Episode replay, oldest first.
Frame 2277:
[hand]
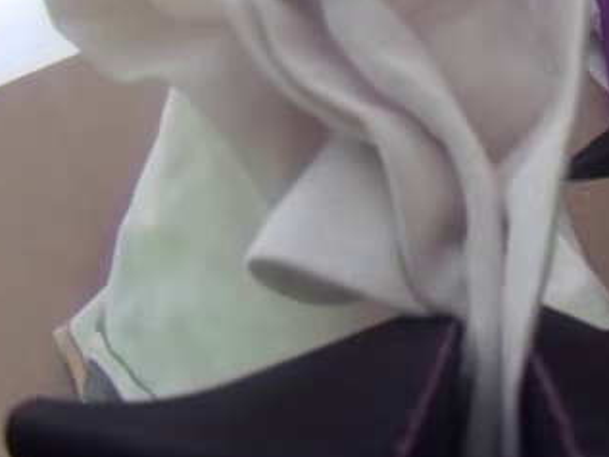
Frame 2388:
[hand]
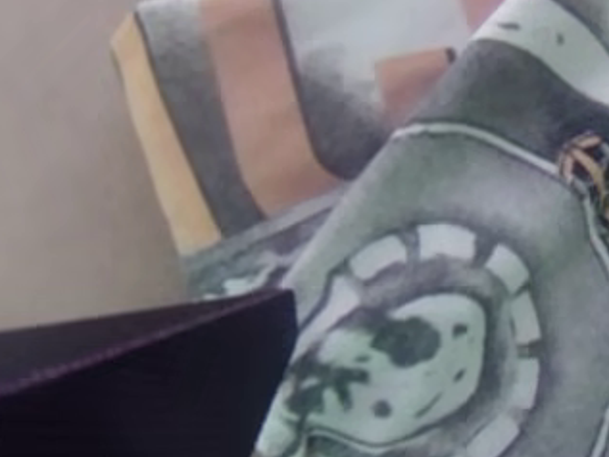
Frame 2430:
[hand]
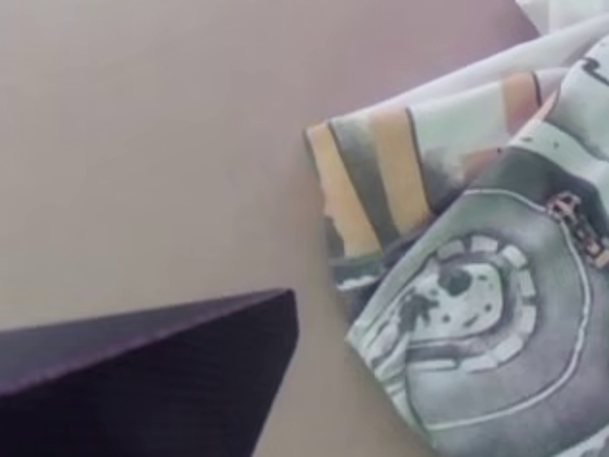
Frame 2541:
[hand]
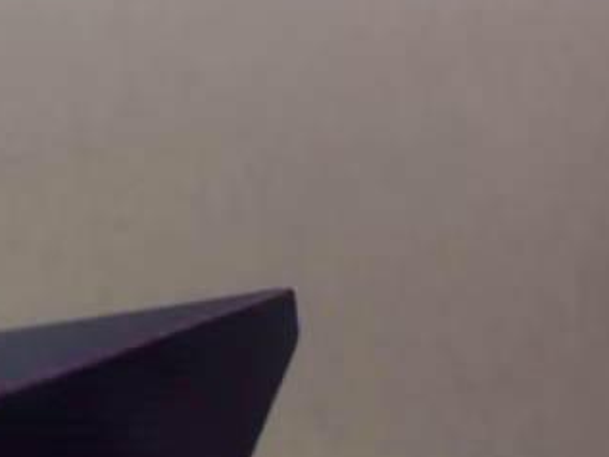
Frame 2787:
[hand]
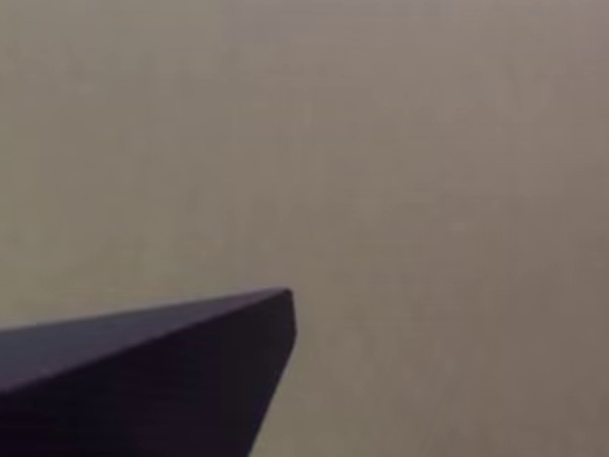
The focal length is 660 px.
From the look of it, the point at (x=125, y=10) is 434 millimetres from the camera.
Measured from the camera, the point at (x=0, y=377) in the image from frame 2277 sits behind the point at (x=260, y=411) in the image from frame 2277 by 261 millimetres.
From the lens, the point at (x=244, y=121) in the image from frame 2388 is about 143 millimetres away.
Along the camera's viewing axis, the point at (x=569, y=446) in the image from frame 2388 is 136 millimetres out.
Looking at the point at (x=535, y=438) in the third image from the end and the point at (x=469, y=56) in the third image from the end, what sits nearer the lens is the point at (x=535, y=438) in the third image from the end.
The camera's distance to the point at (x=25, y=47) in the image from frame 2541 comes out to 353 millimetres.
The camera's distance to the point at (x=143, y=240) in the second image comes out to 178 millimetres.
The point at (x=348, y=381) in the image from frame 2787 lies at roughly 366 millimetres from the camera.
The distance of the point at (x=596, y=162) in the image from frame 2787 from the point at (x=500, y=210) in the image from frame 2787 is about 101 millimetres.
